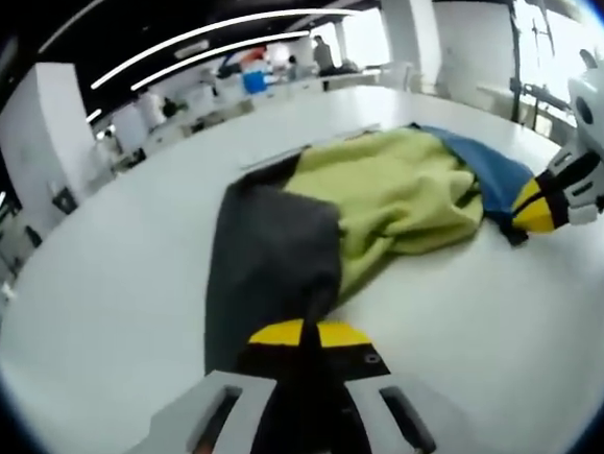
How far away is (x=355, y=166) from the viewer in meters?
0.269

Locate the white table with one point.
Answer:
(102,296)

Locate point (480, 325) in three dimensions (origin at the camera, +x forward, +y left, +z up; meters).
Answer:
(0.097, -0.114, -0.063)

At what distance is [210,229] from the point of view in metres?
0.237

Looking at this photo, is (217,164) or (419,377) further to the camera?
(217,164)

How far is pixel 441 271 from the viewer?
0.445 feet

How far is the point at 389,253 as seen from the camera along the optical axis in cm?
16.0

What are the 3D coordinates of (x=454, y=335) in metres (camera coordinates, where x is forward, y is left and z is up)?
(0.099, -0.092, -0.066)

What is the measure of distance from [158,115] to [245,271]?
4462 mm

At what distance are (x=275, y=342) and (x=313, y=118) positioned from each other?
21.19 inches

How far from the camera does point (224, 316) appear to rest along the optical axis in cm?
13.3

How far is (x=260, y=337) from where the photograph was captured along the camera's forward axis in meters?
0.094

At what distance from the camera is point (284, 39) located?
14.398ft

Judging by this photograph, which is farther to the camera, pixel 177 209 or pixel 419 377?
pixel 177 209

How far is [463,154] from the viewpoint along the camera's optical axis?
0.194 metres

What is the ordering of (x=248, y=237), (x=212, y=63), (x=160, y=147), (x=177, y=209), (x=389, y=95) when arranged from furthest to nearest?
(x=212, y=63)
(x=160, y=147)
(x=389, y=95)
(x=177, y=209)
(x=248, y=237)

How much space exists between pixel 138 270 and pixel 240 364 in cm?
21.7

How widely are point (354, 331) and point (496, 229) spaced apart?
0.170m
